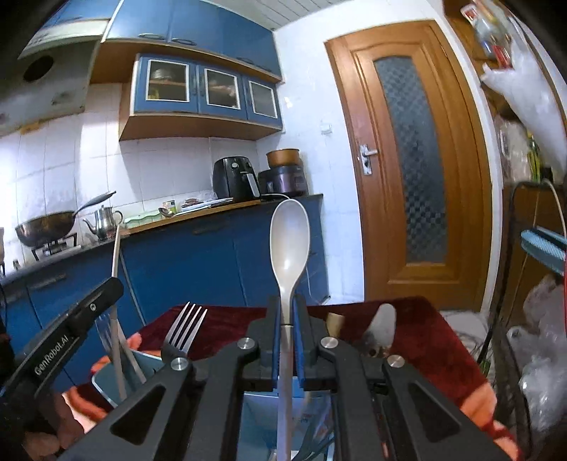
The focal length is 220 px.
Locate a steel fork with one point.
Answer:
(184, 328)

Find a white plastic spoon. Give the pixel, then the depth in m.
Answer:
[289,238], 0.140 m

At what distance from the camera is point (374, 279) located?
4.232 feet

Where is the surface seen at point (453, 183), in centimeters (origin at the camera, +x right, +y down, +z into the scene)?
(92.6, -34.3, 88.6)

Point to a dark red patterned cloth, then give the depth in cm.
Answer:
[436, 340], 22.6 cm

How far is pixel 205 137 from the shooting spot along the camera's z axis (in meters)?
1.278

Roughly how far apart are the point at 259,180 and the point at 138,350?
1271 millimetres

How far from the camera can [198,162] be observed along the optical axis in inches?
49.64

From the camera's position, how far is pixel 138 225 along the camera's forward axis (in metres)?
0.901

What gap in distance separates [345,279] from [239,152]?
1.229 m

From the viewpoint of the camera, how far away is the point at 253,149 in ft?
5.352

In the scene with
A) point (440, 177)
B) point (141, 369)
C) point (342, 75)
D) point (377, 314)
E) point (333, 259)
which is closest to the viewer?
point (377, 314)

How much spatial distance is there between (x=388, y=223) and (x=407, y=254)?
0.715 ft

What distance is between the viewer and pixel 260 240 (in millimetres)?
1039

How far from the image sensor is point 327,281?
1604mm

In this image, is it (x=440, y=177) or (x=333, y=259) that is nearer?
(x=440, y=177)

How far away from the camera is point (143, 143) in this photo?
3.146 feet

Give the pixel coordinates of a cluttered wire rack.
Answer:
(532, 337)

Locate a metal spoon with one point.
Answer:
[383, 328]

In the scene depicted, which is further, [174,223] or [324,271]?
[324,271]

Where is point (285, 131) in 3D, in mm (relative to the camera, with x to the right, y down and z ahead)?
(13, -861, 1461)

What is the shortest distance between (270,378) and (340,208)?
1417 millimetres
